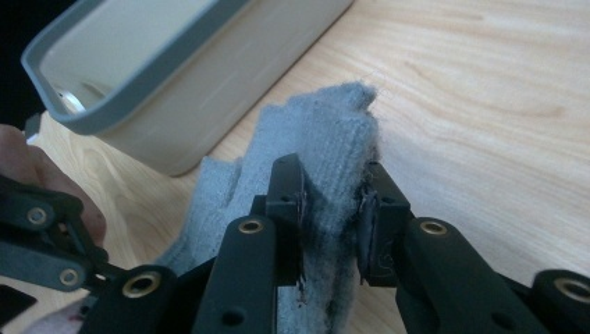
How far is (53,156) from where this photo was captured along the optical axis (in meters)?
0.331

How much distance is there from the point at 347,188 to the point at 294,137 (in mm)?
31

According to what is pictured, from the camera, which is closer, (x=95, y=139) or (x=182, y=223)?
(x=182, y=223)

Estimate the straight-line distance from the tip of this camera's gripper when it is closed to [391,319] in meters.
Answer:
0.084

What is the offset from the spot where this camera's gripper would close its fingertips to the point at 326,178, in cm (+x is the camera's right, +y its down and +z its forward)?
(0.1, -0.3, -2.2)

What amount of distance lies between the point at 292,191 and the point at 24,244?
8.7 centimetres

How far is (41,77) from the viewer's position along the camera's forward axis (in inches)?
9.50

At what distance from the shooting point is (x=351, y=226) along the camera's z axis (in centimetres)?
8.9

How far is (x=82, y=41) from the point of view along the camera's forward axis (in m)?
0.297

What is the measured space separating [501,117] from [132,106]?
0.217m

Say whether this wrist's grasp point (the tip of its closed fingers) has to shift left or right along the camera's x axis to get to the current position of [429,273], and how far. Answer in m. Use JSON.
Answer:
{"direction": "right", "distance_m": 0.017}

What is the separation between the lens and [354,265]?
0.092 meters

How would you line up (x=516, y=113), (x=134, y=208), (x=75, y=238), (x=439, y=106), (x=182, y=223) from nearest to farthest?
(x=75, y=238)
(x=516, y=113)
(x=439, y=106)
(x=182, y=223)
(x=134, y=208)

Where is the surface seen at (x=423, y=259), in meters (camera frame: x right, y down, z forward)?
(0.026, 0.019, 0.060)

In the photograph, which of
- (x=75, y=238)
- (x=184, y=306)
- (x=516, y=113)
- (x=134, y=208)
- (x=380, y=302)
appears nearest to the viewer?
(x=184, y=306)

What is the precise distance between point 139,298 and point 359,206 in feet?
0.192

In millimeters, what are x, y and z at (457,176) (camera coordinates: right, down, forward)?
(91, 5, 168)

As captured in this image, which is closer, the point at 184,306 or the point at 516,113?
the point at 184,306

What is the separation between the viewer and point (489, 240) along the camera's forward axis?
5.79 inches

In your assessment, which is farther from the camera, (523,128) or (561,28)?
(561,28)

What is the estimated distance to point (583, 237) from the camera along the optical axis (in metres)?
0.135

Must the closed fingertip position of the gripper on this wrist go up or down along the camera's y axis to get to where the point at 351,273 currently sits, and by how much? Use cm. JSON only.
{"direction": "down", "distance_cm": 2.6}

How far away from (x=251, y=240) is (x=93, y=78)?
0.336 metres

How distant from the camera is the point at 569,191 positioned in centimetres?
14.5

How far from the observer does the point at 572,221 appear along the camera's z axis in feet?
0.455

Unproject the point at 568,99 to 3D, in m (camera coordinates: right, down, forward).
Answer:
(0.152, -0.037, 0.167)

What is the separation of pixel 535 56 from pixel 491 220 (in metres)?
0.115
